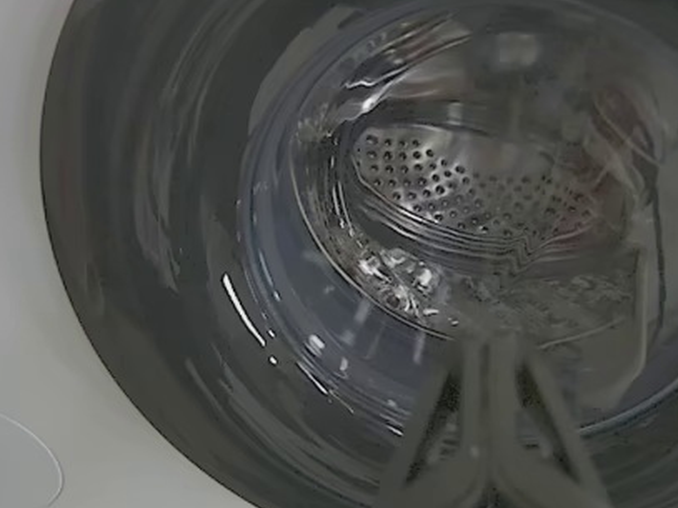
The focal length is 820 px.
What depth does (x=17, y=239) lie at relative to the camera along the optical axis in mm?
565

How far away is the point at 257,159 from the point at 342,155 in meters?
0.056

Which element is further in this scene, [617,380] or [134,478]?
[134,478]

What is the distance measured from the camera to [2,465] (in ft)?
2.268

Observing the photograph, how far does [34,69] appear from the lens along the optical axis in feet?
1.627

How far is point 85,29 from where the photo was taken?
0.446 meters

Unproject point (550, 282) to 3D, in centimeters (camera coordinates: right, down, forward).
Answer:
(14.3, 1.8, 54.5)

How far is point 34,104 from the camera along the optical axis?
1.665 feet

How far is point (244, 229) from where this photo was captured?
524mm

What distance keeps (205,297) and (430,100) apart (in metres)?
0.185

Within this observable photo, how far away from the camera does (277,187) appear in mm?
521

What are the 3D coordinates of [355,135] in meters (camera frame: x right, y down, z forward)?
(0.012, -0.074, 0.519)

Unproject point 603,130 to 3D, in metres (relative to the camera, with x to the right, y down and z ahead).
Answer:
(0.157, -0.075, 0.474)

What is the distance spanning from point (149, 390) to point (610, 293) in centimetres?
31.1

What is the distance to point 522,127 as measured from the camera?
495 millimetres

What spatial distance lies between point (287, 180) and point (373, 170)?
55mm

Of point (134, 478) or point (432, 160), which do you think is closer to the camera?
point (432, 160)

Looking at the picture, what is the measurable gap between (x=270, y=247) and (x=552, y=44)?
0.216 meters

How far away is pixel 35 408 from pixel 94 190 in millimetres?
234

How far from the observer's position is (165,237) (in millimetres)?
509
